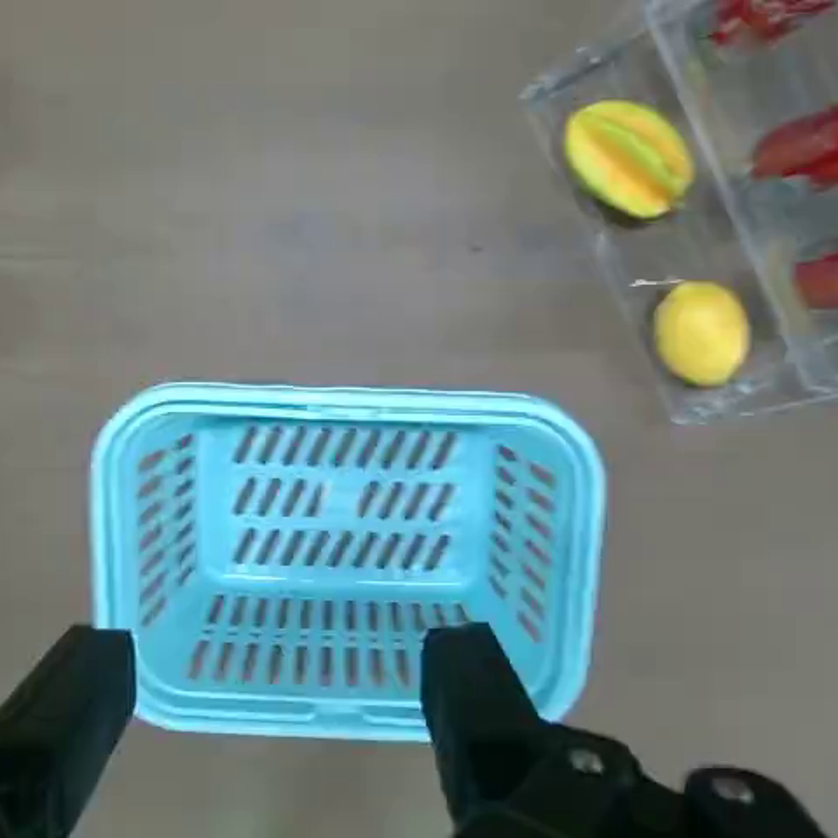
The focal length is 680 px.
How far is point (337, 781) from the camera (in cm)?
65.6
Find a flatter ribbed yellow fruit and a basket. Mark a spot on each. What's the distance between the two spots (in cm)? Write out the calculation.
Flatter ribbed yellow fruit: at (625, 152), depth: about 50.1 cm
Basket: at (288, 533), depth: about 61.5 cm
Difference across the image: about 39.7 cm
Depth difference = 61.5 - 50.1 = 11.4 cm
Total distance = sqrt(difference across the image^2 + depth difference^2) = sqrt(39.7^2 + 11.4^2) = 41.3 cm
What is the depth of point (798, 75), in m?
0.542
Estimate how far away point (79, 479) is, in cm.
61.4
